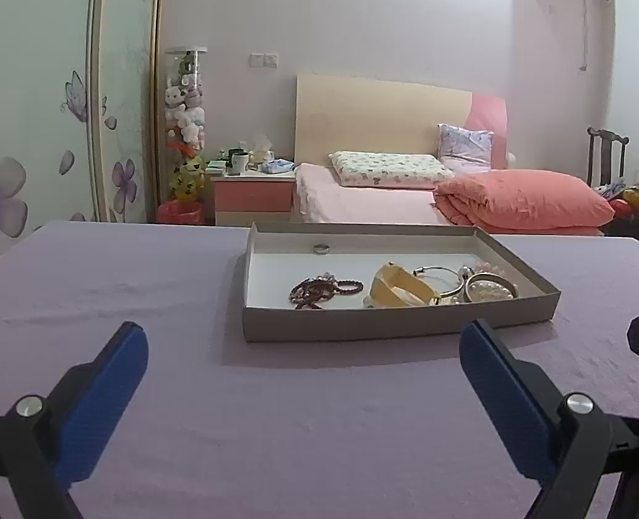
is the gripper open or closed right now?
it's open
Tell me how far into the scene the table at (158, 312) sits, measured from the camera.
34.2 cm or so.
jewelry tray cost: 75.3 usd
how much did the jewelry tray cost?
the jewelry tray cost 75.3 usd.
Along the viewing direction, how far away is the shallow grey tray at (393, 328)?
Depth: 32.7 cm.
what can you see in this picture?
there's a shallow grey box with a ring, bangles and beaded jewelry in it, plus a bed with pillows and a folded pink quilt, a nightstand, a clear tube of stuffed toys and a dark chair.
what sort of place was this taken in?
it looks like a bedroom, seen from over a surface covered with a pale purple cloth.
